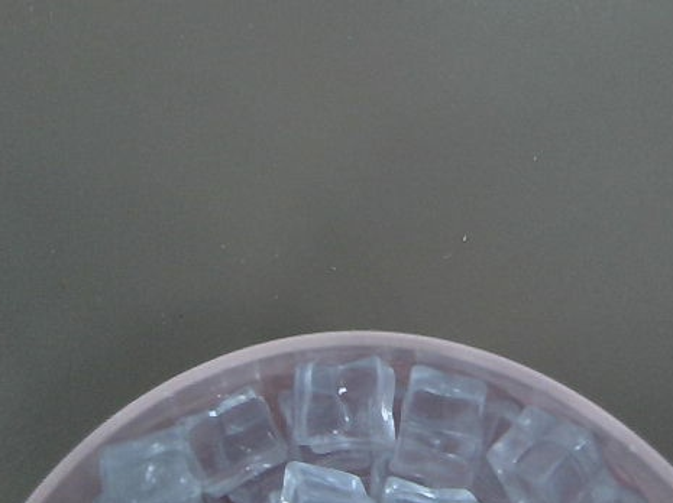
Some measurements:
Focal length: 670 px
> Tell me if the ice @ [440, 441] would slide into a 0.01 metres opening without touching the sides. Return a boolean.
False
